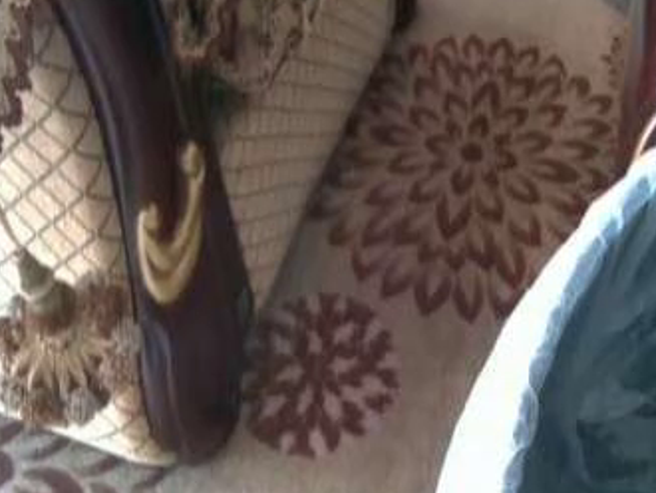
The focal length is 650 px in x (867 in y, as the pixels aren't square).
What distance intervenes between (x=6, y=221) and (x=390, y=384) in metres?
0.46

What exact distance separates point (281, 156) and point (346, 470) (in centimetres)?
31.4

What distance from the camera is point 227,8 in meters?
0.66

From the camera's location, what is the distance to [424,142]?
1110 millimetres

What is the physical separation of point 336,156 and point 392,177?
0.10 m

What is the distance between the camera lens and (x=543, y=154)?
1063 millimetres

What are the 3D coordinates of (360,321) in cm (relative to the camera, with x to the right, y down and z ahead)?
(4.9, 8.0, 92.0)

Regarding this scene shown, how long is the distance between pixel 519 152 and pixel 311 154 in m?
0.37

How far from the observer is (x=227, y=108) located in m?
0.73

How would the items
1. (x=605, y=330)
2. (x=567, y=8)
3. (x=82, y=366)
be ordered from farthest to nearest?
(x=567, y=8), (x=82, y=366), (x=605, y=330)

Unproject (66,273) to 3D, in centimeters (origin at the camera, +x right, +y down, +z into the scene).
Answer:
(-22.4, 2.0, 61.0)

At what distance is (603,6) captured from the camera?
1289 mm

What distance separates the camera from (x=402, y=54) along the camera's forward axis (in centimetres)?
125.4

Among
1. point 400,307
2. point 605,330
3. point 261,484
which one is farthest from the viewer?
point 400,307

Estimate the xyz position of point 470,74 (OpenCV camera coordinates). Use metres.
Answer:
(0.267, -0.240, 1.197)

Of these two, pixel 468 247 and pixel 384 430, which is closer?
pixel 384 430

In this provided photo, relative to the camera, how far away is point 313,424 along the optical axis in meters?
0.83

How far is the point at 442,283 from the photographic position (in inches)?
37.00

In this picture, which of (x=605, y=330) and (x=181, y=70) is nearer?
(x=605, y=330)

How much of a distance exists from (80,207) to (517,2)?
100.9cm

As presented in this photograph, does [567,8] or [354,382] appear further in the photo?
[567,8]

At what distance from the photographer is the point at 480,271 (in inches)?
37.15

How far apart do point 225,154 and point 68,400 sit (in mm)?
307
